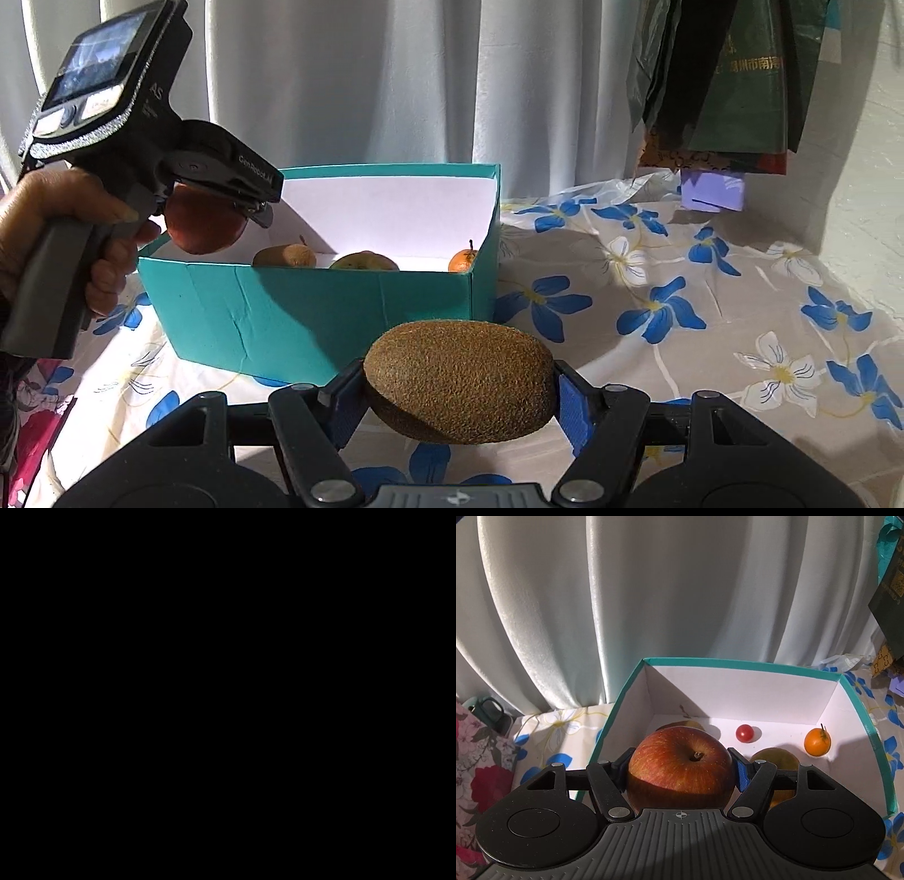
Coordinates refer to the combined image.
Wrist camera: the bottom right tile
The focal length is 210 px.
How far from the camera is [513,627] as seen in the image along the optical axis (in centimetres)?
21.1

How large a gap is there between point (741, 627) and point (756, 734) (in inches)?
7.34

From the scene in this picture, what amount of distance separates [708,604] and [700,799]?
29.0 cm

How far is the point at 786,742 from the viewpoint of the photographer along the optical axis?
284mm

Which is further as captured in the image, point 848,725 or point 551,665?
point 551,665

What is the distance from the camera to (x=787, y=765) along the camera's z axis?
19.8 cm

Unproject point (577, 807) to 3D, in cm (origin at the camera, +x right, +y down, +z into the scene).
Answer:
(-3.5, 3.7, 6.0)

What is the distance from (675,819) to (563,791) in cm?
4.5

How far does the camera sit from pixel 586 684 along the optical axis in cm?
33.1

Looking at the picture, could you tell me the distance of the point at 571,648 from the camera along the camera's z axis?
0.28m

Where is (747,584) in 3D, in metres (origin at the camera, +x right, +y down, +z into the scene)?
(0.108, -0.186, 0.288)

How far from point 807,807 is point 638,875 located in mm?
60

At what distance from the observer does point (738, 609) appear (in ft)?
1.05

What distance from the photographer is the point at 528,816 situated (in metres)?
0.05

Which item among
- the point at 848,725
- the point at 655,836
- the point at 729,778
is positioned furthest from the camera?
the point at 848,725

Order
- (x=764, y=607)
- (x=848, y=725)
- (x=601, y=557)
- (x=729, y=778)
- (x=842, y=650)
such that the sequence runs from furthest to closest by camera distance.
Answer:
(x=842, y=650) → (x=764, y=607) → (x=848, y=725) → (x=601, y=557) → (x=729, y=778)

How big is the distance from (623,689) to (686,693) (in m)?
0.10

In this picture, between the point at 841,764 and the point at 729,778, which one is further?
the point at 841,764

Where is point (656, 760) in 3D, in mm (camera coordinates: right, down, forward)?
(-11, 30, 100)

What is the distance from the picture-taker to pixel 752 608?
0.32 m

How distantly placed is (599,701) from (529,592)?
23.2cm

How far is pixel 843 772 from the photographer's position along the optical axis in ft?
0.67

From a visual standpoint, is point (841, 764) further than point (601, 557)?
Yes
